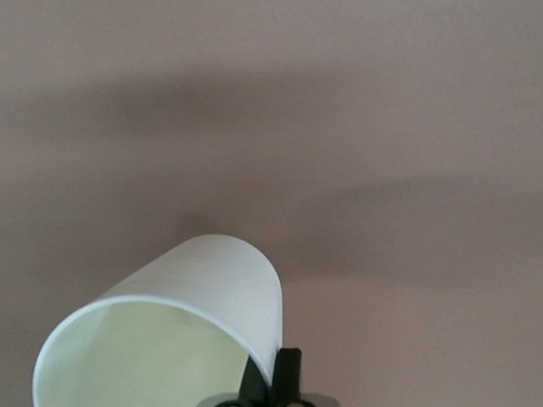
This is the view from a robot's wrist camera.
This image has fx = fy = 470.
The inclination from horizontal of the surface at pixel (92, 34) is 0°.
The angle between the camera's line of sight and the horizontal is 70°.
